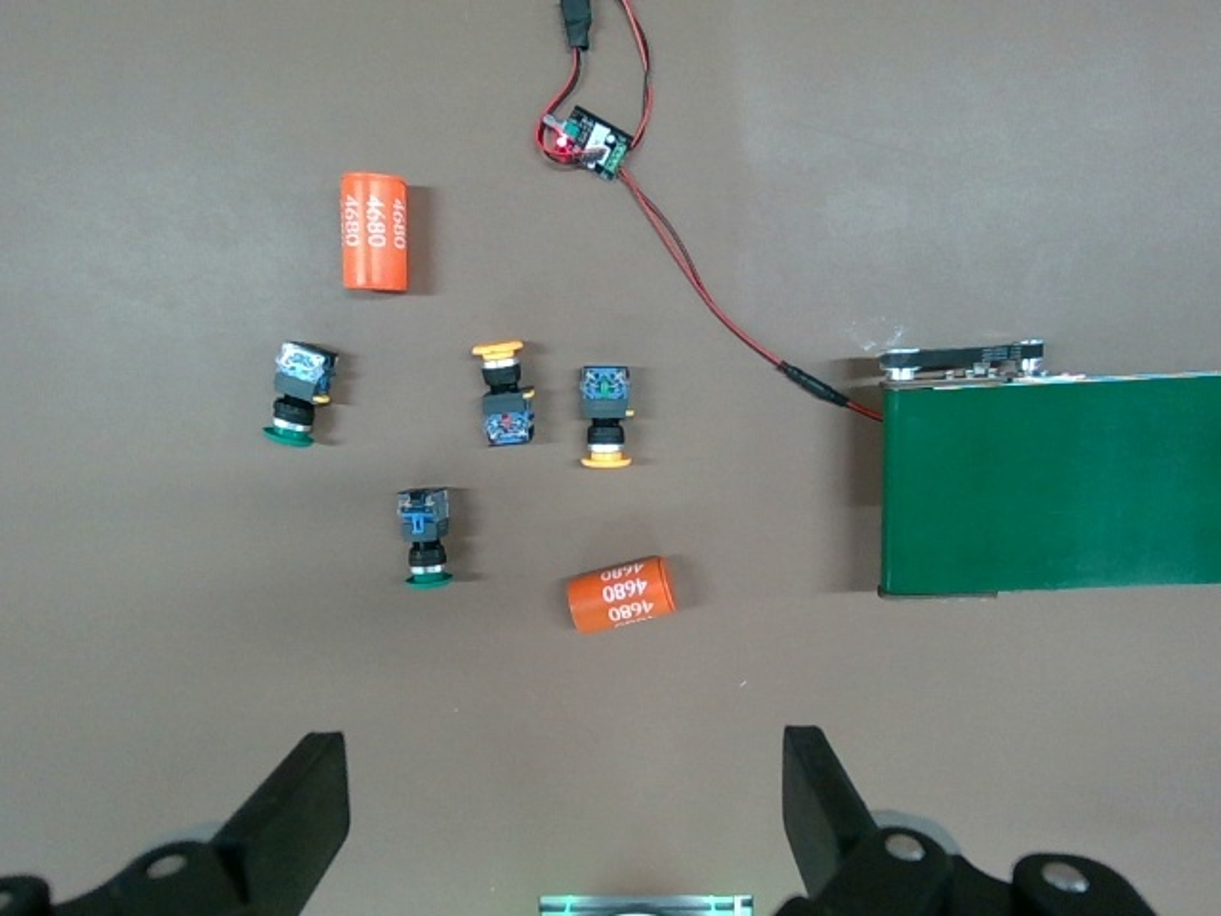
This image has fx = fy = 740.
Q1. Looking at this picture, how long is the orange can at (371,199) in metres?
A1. 0.080 metres

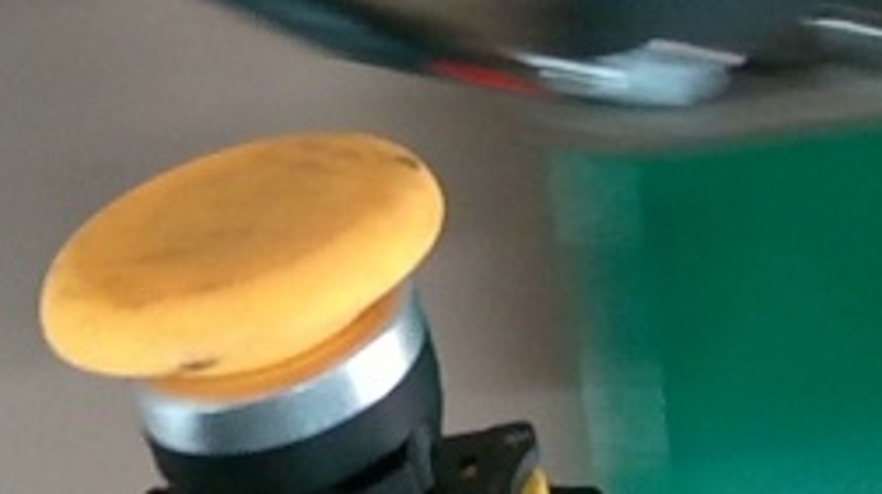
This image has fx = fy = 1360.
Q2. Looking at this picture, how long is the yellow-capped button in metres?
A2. 0.038 metres

